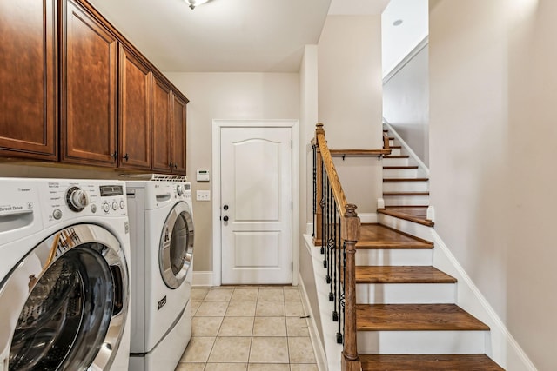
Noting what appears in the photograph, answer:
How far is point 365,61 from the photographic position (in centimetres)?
304

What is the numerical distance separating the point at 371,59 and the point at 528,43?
198 centimetres

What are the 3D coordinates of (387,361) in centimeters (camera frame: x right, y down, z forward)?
(62, 101, 141)

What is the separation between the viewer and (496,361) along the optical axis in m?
1.40

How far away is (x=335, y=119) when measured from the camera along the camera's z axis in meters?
3.05

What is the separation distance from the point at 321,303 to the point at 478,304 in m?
0.96

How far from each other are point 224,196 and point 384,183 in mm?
2176

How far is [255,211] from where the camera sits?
9.92 feet

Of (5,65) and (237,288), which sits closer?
(5,65)

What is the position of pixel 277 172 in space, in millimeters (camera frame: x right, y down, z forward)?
(-16, -160, 3023)

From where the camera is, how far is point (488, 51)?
1490 mm

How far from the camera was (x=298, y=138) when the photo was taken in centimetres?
300

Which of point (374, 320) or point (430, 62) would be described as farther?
point (430, 62)

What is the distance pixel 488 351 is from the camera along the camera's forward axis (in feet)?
4.72

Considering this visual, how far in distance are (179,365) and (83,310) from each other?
1.05 metres

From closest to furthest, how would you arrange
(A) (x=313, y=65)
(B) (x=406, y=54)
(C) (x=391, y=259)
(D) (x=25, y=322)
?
(D) (x=25, y=322) < (C) (x=391, y=259) < (A) (x=313, y=65) < (B) (x=406, y=54)

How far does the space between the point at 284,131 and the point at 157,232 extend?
1988mm

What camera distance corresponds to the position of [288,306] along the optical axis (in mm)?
2551

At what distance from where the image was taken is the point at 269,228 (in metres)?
3.03

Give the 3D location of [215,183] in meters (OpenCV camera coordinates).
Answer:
(-0.77, -0.02, 3.00)

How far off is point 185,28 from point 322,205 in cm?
193

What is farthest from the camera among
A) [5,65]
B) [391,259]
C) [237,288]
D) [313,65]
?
[237,288]

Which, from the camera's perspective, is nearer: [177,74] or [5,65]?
[5,65]
